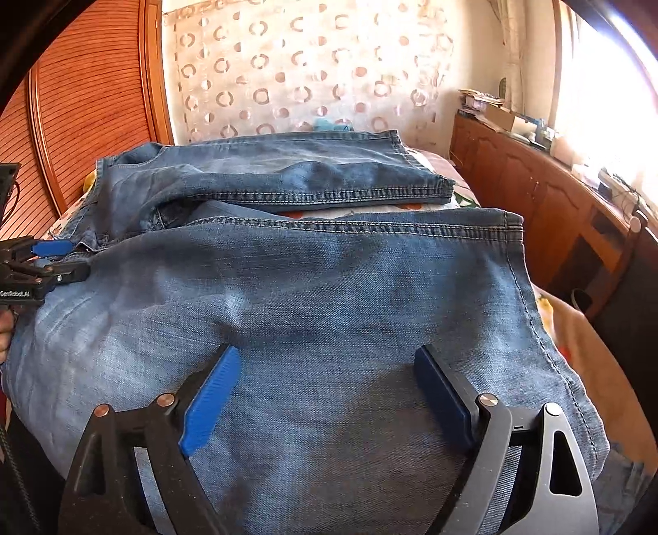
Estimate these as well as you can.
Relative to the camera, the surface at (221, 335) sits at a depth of 4.8 inches.
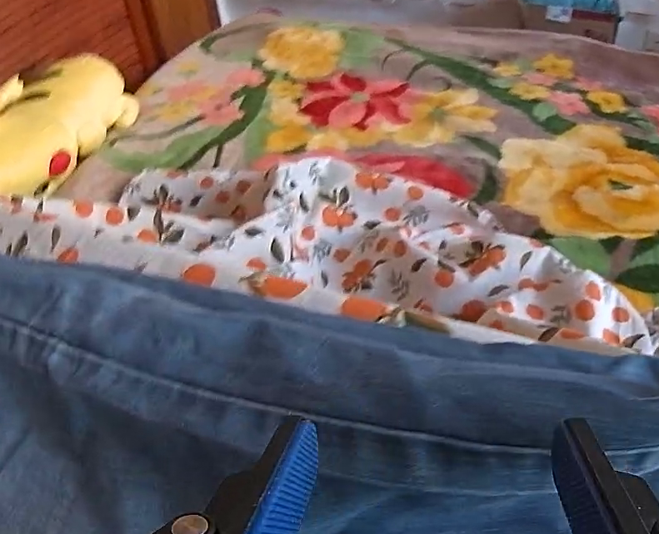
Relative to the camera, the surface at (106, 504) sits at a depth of 6.8 inches.
